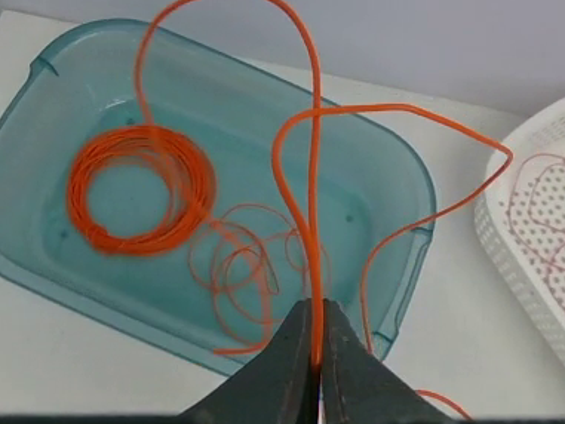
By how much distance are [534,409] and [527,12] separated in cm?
36.5

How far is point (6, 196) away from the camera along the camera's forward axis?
49.7 cm

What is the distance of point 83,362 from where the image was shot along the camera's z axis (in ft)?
1.68

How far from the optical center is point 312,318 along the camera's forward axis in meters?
0.12

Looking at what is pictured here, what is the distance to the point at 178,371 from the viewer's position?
51.6cm

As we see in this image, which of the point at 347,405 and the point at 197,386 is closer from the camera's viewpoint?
the point at 347,405

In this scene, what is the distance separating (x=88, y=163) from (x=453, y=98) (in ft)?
1.26

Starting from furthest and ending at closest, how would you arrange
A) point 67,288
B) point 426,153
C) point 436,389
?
1. point 426,153
2. point 436,389
3. point 67,288

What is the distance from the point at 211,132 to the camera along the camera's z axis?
23.32 inches

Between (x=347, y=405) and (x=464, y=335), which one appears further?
(x=464, y=335)

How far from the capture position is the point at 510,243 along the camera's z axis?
0.49 metres

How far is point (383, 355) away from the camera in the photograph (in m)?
0.46

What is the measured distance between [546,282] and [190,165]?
1.228 feet

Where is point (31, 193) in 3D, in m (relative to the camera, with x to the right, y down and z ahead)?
(-0.221, -0.016, 0.530)

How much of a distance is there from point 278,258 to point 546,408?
0.972 ft

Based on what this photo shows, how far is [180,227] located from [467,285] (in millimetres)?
285

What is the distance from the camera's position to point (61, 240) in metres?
0.54

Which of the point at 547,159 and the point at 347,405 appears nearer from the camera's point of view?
the point at 347,405

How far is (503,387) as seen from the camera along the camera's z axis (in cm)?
53.6

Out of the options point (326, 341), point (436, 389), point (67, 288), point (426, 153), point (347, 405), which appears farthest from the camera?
point (426, 153)

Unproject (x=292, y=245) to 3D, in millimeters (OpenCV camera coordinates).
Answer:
(10, 32, 562)

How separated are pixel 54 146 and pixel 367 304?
0.32 meters

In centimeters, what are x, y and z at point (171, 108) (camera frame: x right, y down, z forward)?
(-11.0, -10.2, 59.3)
